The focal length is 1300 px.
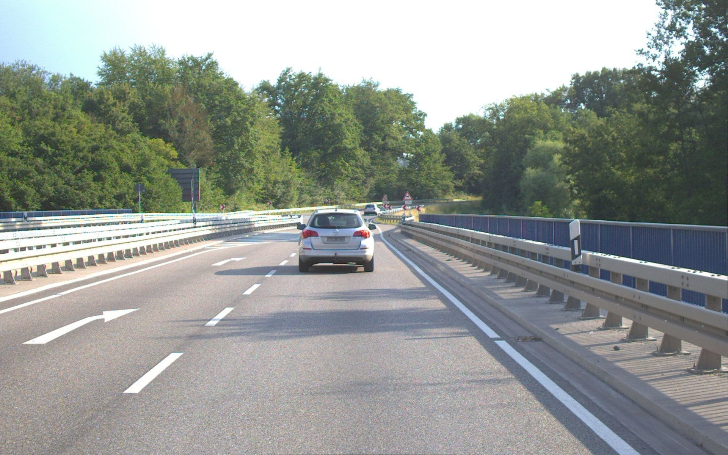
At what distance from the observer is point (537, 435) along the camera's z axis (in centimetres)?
865

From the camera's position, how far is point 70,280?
23.8 metres

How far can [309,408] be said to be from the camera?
971 cm

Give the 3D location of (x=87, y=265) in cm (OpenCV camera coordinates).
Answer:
(-582, 90, 2758)

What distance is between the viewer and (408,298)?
20.0 metres

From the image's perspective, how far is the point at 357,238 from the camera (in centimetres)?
2920

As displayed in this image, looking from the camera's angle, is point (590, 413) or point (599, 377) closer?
point (590, 413)

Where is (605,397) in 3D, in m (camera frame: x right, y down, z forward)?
(1.93, 1.37, 10.26)

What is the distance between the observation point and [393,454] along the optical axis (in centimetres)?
800

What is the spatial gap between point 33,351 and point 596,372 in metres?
5.60

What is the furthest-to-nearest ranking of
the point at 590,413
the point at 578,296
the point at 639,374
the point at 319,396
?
1. the point at 578,296
2. the point at 639,374
3. the point at 319,396
4. the point at 590,413

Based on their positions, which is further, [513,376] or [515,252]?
[515,252]

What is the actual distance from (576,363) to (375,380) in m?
2.30

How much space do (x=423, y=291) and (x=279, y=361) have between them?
924 cm

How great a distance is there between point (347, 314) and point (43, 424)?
28.9 ft

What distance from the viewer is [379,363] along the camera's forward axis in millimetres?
12267

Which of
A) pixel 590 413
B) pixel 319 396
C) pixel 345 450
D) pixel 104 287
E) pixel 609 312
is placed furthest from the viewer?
pixel 104 287

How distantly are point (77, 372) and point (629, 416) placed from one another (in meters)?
4.97

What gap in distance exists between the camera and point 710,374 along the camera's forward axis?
1077 cm

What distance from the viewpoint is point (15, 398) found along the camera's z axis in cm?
1010

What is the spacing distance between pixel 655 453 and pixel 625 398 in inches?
87.3

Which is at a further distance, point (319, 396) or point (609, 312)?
point (609, 312)

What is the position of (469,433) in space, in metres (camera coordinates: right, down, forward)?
(0.72, 1.40, 8.71)
